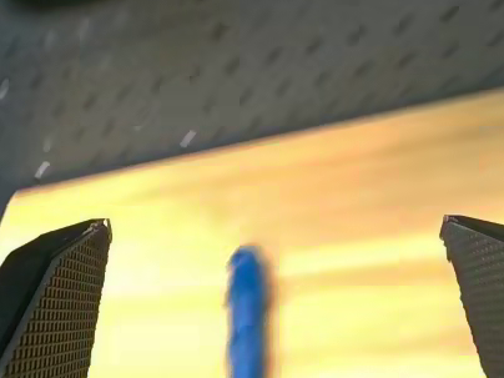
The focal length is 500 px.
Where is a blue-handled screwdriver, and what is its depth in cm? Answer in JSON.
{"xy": [245, 333], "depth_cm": 25.1}
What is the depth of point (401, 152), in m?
0.299
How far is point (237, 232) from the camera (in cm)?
30.8
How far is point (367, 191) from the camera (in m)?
0.291
